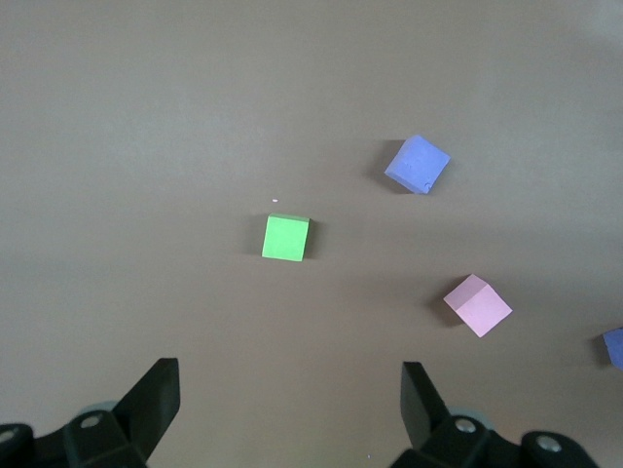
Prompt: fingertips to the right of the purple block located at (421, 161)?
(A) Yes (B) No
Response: B

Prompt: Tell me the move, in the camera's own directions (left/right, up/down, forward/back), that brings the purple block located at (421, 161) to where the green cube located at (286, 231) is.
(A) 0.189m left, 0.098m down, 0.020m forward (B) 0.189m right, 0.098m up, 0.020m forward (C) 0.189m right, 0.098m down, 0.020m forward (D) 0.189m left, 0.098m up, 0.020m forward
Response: A

